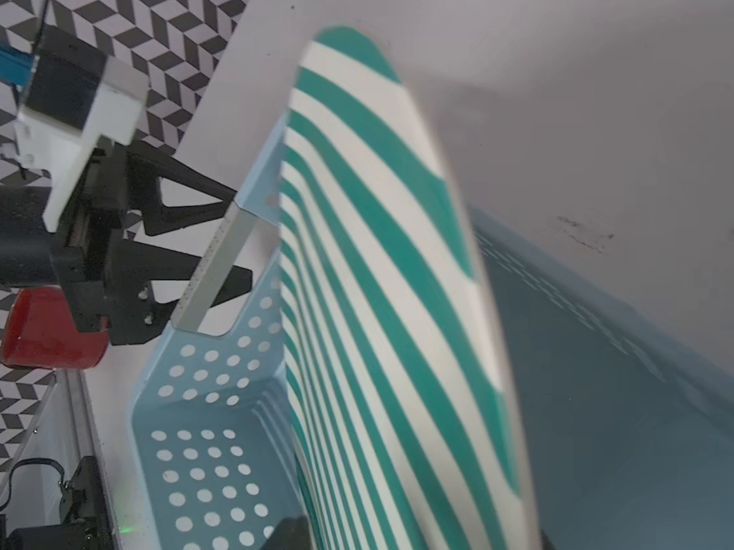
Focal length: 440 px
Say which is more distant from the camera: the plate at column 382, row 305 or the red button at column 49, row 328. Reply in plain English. The red button, it's more distant.
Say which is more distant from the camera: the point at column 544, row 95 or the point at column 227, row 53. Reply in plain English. The point at column 227, row 53, it's more distant.
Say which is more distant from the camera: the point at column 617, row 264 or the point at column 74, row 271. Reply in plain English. The point at column 74, row 271, it's more distant.
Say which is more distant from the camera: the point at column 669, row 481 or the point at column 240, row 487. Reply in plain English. The point at column 240, row 487, it's more distant.
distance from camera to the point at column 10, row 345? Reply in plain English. Approximately 45.4 cm.
